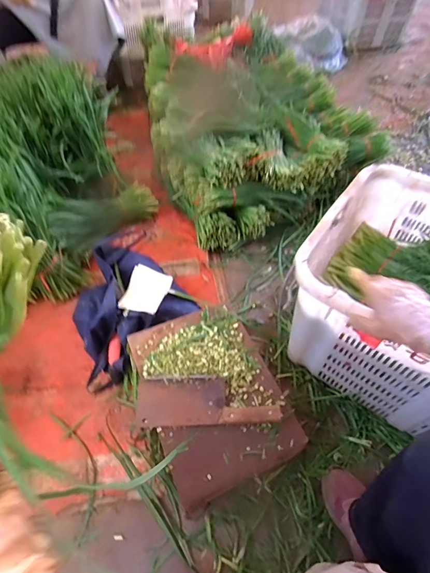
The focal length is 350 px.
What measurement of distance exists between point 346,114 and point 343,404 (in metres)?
0.964

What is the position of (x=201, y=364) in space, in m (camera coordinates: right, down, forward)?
(-0.029, 0.171, 0.755)

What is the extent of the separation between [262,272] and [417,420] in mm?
565

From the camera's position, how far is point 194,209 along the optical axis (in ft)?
3.721

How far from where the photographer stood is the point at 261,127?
1.216 meters

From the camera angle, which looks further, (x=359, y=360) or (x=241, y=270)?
(x=241, y=270)

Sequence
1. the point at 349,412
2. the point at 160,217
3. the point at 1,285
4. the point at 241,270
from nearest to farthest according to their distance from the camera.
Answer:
the point at 1,285, the point at 349,412, the point at 241,270, the point at 160,217

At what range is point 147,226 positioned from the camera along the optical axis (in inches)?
49.11

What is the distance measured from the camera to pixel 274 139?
45.18 inches

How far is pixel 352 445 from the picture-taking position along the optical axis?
78.5 centimetres

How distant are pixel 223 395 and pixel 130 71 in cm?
180.6

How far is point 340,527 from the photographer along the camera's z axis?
2.225 ft

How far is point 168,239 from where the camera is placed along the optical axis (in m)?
1.203

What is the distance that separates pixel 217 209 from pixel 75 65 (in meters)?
0.671

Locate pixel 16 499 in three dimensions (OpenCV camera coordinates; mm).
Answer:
(-166, 179, 291)

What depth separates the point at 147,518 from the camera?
703mm

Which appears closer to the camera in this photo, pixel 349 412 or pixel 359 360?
pixel 359 360

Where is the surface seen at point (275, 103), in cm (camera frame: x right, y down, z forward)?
(23.2, -69.5, 131.8)

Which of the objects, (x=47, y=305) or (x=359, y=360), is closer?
(x=359, y=360)

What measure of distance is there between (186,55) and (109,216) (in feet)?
2.878

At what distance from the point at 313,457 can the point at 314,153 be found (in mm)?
865

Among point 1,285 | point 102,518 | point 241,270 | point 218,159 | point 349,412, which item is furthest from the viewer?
point 241,270

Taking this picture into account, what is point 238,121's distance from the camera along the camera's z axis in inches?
48.92
